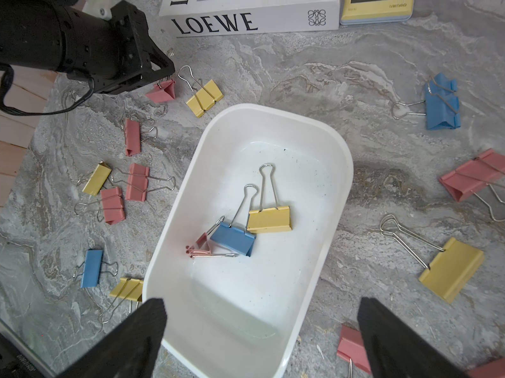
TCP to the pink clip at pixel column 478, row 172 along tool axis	0.125 metres.
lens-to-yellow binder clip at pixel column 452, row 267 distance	0.195 metres.
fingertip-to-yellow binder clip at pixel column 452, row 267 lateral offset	Right by 0.172 metres.
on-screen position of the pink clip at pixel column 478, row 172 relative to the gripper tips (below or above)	Above.
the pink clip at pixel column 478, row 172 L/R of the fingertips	Right.
